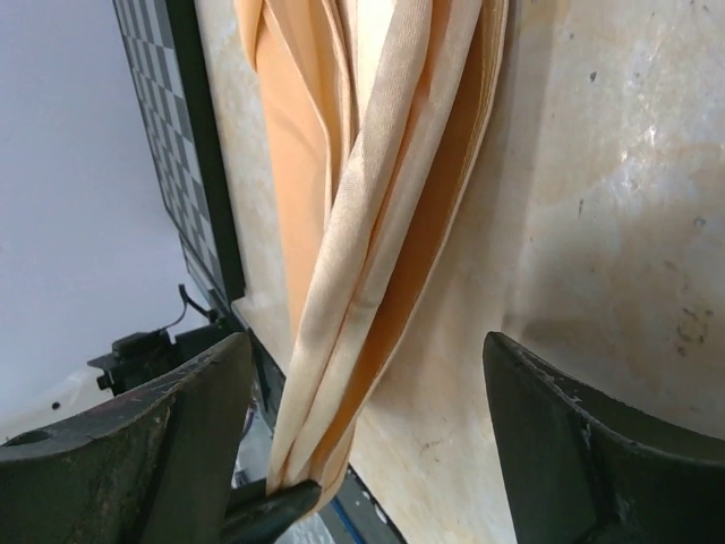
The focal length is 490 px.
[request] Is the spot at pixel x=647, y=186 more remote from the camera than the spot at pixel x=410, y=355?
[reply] no
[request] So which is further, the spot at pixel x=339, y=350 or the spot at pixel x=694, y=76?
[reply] My answer is the spot at pixel x=339, y=350.
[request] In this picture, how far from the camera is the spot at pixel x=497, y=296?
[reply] The camera is 6.0 inches from the spot at pixel x=497, y=296.
